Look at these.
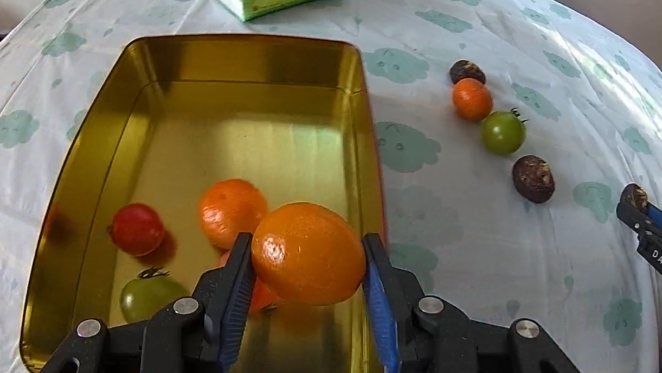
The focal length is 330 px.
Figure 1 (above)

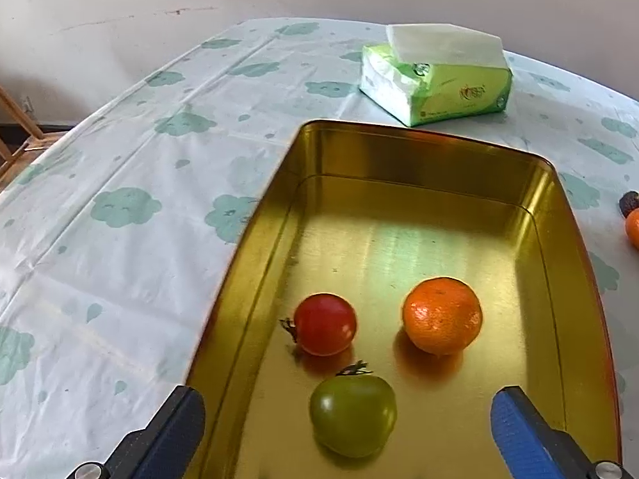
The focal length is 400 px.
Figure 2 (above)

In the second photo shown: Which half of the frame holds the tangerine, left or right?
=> right
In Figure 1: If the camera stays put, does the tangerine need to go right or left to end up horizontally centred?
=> left
